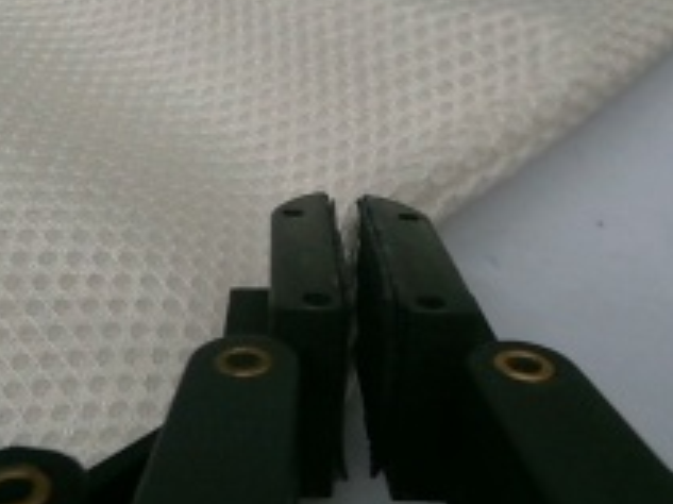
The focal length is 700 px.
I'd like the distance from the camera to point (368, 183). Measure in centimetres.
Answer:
11.5
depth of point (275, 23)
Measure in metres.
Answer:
0.147
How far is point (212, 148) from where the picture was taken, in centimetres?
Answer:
12.9
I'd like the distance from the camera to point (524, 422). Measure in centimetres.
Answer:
6.4
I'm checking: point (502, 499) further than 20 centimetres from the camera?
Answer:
No
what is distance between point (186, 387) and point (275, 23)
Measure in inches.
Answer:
4.0
